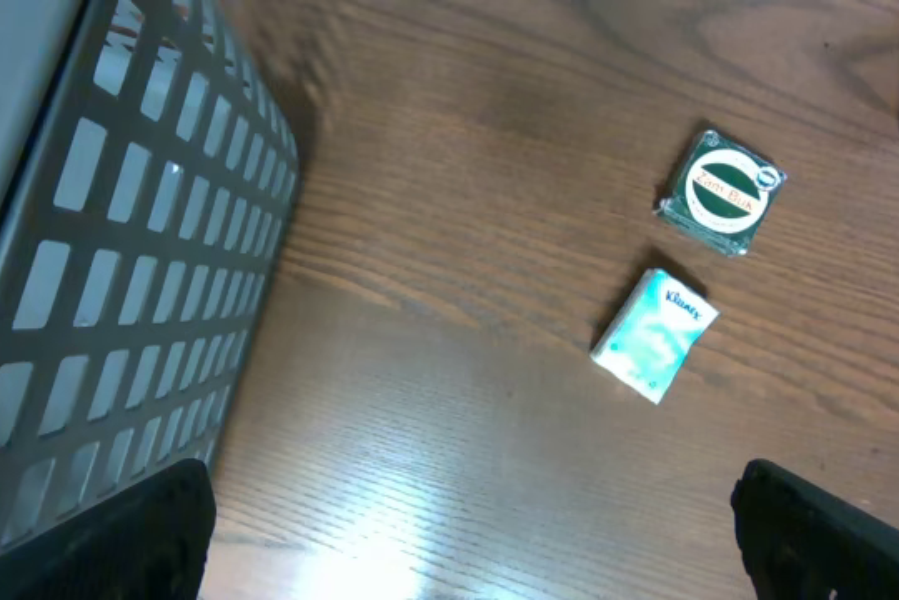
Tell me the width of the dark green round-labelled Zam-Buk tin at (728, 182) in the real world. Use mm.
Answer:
64
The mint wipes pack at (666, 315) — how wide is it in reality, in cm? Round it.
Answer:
5
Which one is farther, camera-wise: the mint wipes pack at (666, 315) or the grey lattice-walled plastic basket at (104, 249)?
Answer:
mint wipes pack
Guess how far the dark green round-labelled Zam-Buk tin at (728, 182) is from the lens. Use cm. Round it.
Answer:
36
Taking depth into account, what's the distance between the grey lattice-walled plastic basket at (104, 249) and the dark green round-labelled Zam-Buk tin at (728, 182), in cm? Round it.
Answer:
35
